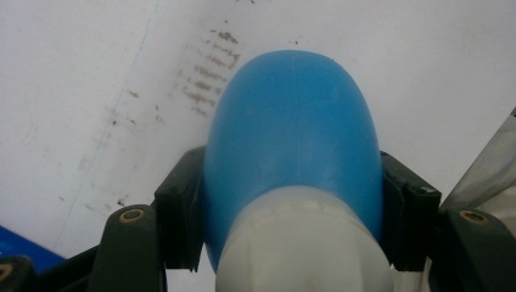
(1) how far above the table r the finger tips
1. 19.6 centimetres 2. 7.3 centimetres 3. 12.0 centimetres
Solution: 3
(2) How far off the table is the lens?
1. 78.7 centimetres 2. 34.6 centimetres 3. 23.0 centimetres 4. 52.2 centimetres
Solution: 3
